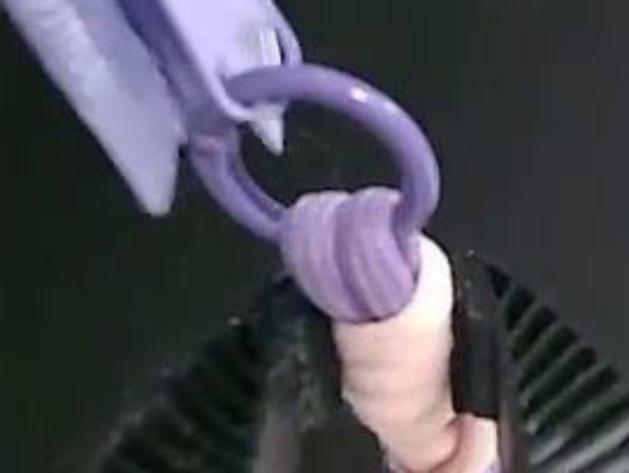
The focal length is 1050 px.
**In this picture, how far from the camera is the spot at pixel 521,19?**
40.8 cm

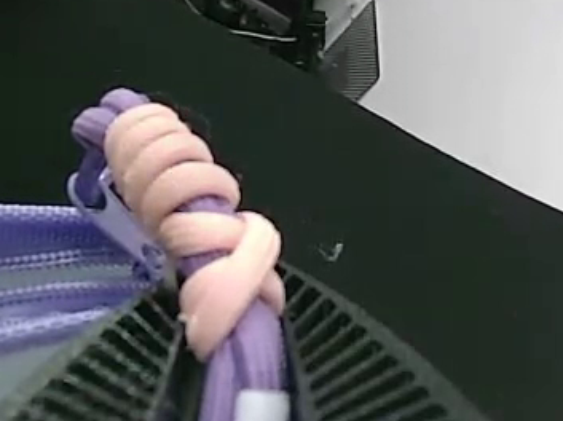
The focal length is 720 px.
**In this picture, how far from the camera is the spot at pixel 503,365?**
53.3 cm

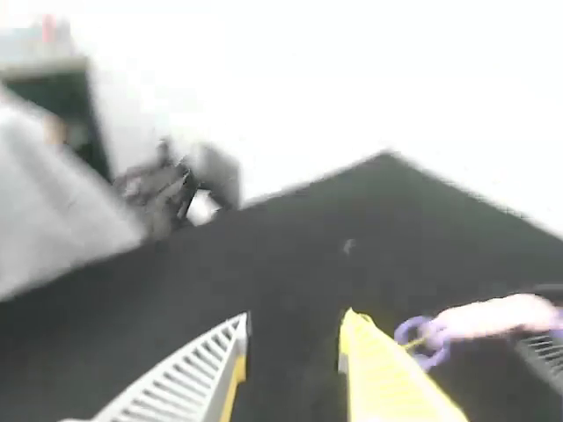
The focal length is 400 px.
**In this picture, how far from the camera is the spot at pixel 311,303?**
47.4 cm

